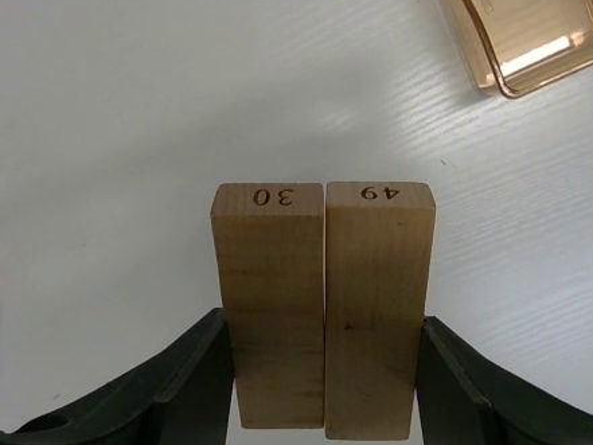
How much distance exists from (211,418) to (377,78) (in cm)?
21.9

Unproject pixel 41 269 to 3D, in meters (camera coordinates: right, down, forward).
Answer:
(-0.156, 0.029, 0.332)

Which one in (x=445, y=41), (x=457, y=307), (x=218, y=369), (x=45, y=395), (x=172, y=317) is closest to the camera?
(x=218, y=369)

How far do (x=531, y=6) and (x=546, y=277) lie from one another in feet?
0.480

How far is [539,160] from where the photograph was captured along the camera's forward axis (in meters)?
0.282

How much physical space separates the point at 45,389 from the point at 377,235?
12.29 inches

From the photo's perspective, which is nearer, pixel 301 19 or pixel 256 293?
pixel 256 293

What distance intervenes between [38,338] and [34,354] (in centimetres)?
1.2

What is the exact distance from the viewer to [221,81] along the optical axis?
297mm

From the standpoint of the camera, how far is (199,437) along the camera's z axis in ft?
0.341

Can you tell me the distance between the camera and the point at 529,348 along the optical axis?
0.301m

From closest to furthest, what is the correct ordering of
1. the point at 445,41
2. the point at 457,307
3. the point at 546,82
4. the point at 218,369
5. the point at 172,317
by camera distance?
the point at 218,369, the point at 546,82, the point at 445,41, the point at 457,307, the point at 172,317

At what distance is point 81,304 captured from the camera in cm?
33.3

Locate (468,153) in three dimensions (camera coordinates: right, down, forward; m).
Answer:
(0.094, -0.038, 0.286)

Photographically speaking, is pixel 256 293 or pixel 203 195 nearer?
pixel 256 293

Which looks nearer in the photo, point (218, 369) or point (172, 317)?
point (218, 369)

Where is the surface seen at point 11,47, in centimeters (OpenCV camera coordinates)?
(-15.9, -9.7, 30.9)

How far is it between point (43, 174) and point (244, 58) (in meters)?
0.137

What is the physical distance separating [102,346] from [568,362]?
0.285 metres

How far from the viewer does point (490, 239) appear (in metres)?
0.293

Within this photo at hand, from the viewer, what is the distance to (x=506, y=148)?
0.928 feet

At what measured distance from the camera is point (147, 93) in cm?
30.4

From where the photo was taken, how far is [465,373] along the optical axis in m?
0.094
